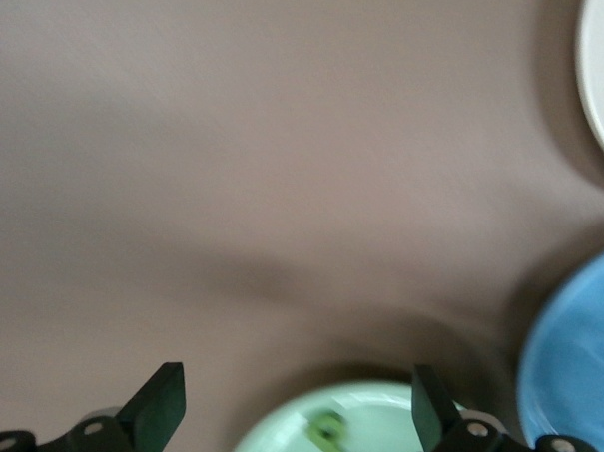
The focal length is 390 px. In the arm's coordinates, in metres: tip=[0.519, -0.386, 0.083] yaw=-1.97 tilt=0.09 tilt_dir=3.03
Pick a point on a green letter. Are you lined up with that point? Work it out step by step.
Green letter: at (328, 430)
Where the gripper would land: (303, 310)
Error right in the image: about 0.015 m
Error up in the image: about -0.085 m
Image right, in the arm's axes = (cos(yaw), sin(yaw)) = (cos(-1.97), sin(-1.97)) = (-0.389, -0.921)
Image up, in the arm's axes = (-sin(yaw), cos(yaw)) = (0.921, -0.389)
Move = error right * image right + error up * image up = 0.015 * (-0.389, -0.921) + (-0.085) * (0.921, -0.389) = (-0.084, 0.019) m
Goal = tip + move = (0.519, -0.386) + (-0.084, 0.019) = (0.435, -0.367) m
Distance to move = sqrt((-0.084)^2 + 0.019^2) = 0.086 m
Lined up (within 0.02 m)? 0.086 >= 0.02, so no
